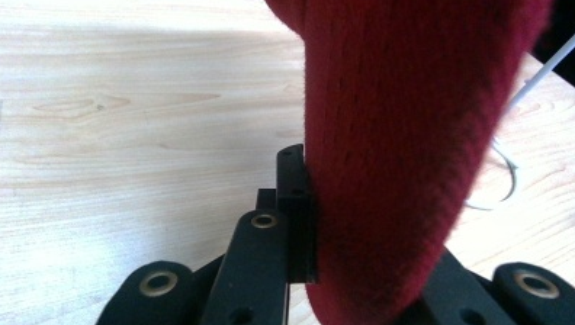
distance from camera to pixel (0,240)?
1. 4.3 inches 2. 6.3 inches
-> 2
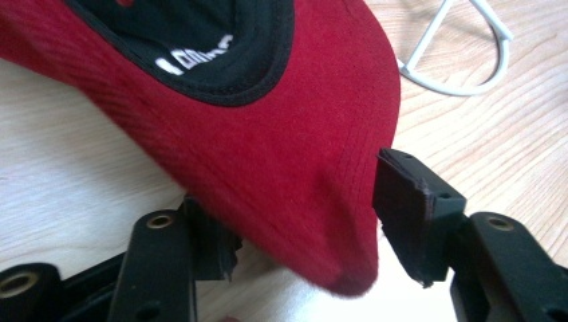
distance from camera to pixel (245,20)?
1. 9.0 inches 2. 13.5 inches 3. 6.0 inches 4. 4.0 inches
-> 3
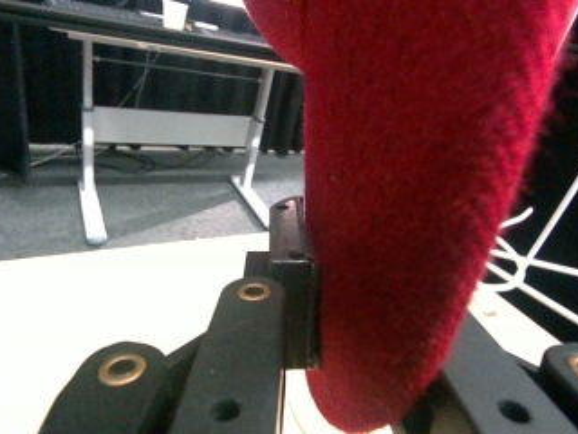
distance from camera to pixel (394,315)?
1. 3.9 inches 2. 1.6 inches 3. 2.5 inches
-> 3
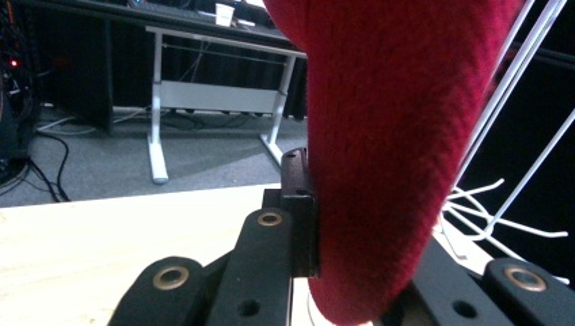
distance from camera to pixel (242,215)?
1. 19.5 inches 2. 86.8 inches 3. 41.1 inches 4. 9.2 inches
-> 1
